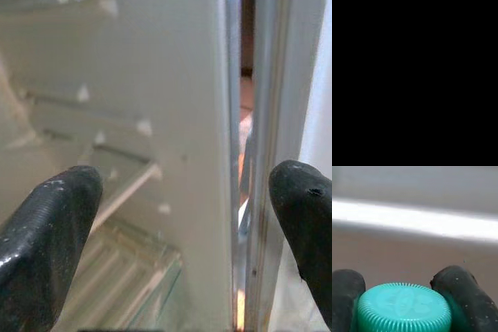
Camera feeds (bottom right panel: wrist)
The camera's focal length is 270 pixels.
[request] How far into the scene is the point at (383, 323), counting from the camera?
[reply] 7.0 centimetres
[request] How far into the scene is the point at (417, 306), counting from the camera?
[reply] 7.8 centimetres
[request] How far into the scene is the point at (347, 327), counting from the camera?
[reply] 6.4 centimetres
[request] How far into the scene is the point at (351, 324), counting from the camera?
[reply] 6.7 centimetres
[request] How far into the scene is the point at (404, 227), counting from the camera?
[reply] 14.7 centimetres
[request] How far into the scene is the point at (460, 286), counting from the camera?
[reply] 8.4 centimetres
